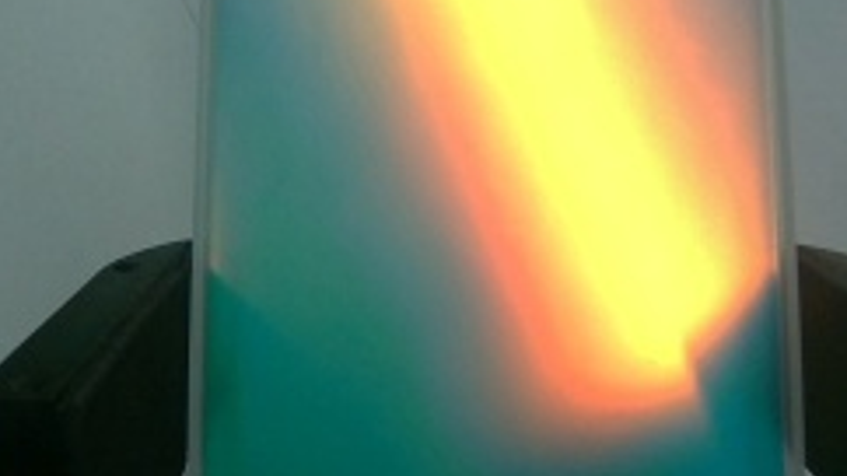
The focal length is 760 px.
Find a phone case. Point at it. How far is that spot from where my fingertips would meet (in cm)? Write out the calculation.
Where the fingertips would meet: pixel (478, 295), depth: about 11.2 cm
Phone case: pixel (498, 456), depth: about 7.9 cm
Forward = object depth - fingertip depth = 7.9 - 11.2 = -3.3 cm
Right of the fingertips: about 0.0 cm
Down from the fingertips: about 1.5 cm
Distance = sqrt(forward^2 + right^2 + down^2) = sqrt((-3.3)^2 + 0.0^2 + 1.5^2) = 3.6 cm
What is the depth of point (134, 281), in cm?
7.8
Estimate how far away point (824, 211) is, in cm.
15.9
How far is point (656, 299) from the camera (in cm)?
8.1
